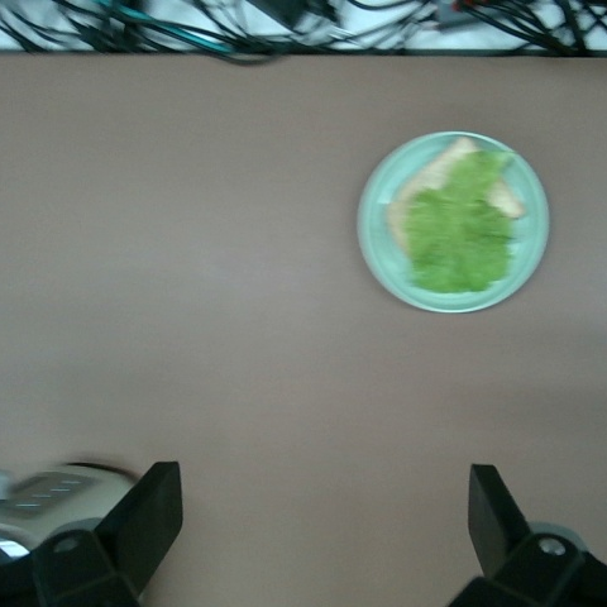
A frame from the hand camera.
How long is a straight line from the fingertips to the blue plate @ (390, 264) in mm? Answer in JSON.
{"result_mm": 405}
